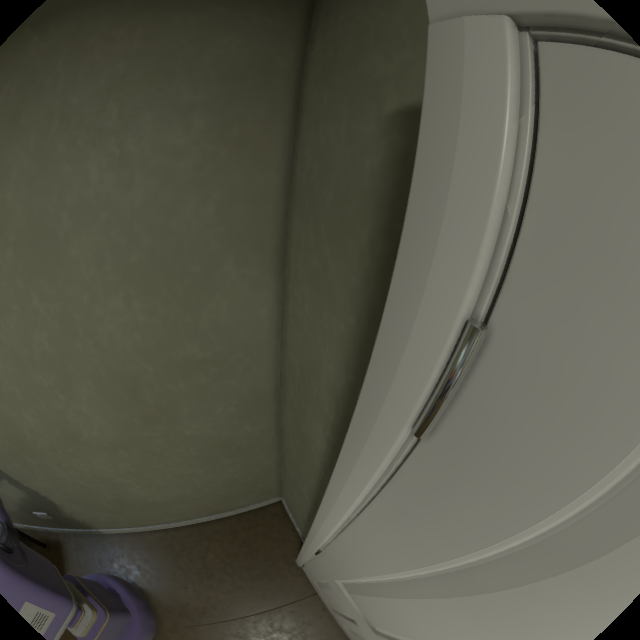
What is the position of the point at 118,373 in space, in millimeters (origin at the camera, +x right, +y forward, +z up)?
(-558, 537, -148)

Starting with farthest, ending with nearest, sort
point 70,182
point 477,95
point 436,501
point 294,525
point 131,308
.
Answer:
point 294,525 → point 131,308 → point 70,182 → point 436,501 → point 477,95

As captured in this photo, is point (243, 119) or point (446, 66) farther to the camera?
point (243, 119)

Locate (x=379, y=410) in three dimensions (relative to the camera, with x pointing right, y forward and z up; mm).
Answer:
(44, 174, -66)

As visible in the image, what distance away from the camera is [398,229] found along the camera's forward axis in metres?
0.281

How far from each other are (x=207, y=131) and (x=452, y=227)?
1.732 ft

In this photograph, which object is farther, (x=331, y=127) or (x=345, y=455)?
(x=331, y=127)

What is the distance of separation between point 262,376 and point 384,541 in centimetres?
64.4

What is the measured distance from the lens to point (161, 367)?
0.601 metres

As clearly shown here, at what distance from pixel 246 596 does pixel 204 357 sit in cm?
157.2

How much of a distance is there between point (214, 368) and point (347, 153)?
64.2cm

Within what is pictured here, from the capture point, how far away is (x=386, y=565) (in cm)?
21.5

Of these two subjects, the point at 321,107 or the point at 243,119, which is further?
the point at 243,119

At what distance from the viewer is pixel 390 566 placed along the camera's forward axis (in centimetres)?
20.7

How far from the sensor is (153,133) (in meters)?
0.328

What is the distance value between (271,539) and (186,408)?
1.264 m

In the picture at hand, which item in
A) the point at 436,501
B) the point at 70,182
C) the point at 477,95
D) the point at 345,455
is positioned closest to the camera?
the point at 477,95

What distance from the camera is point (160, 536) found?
101.8cm

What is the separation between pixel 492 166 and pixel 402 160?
0.211 metres

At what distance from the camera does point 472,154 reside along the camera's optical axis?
8.1cm

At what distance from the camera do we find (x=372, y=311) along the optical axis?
1.161 feet

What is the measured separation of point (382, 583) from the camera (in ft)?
0.820

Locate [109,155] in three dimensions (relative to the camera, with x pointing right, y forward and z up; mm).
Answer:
(-417, 301, 326)
